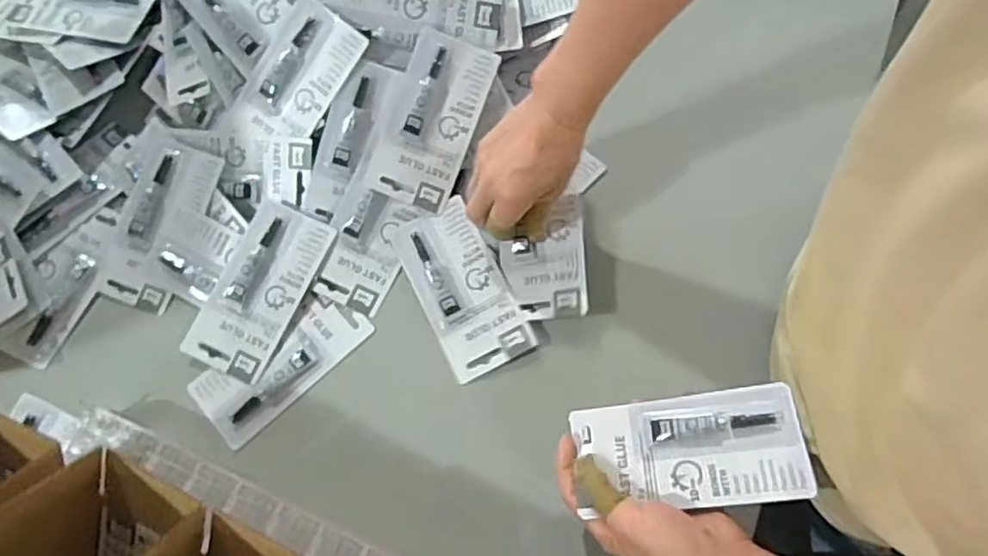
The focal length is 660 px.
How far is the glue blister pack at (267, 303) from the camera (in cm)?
61.1
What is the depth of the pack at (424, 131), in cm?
61.6
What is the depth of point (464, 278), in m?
0.592
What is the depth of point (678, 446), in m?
0.464
